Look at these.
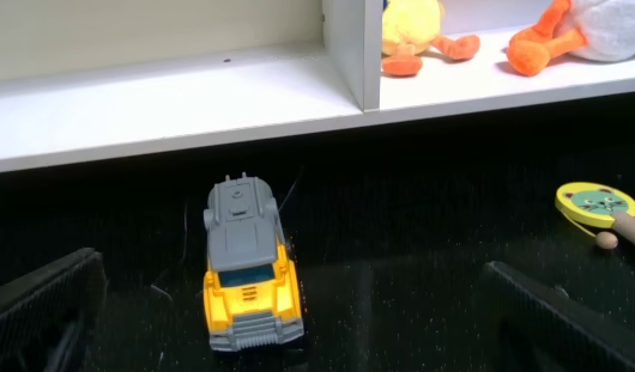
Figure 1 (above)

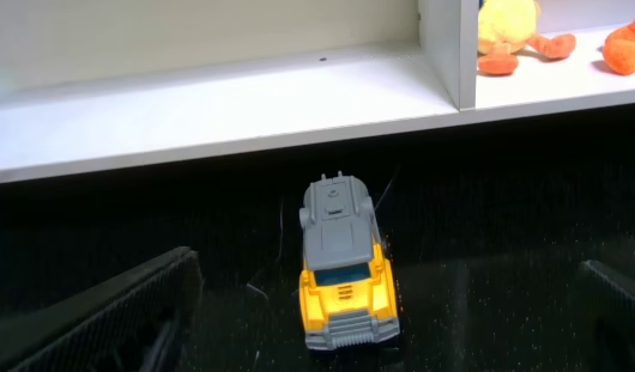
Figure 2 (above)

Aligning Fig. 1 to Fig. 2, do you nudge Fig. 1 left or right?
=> right
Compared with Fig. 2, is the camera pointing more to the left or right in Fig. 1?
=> right
